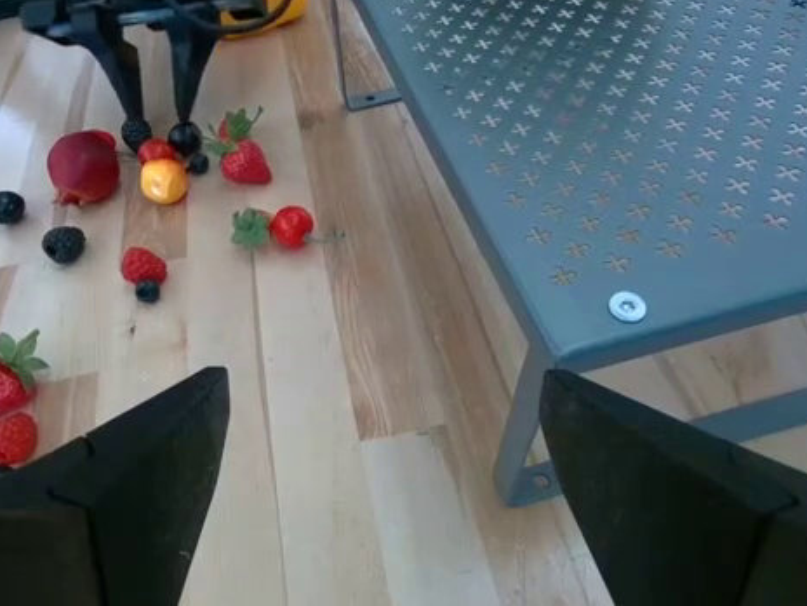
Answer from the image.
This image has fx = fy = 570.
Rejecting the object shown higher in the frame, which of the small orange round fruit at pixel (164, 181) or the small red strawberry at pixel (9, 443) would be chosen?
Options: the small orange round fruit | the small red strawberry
the small red strawberry
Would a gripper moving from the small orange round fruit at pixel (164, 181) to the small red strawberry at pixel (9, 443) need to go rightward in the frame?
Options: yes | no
no
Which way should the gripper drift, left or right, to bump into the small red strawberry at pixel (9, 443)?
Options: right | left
left
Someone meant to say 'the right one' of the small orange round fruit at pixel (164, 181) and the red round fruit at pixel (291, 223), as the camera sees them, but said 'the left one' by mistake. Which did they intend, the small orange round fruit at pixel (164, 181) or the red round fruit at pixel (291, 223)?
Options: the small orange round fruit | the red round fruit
the red round fruit
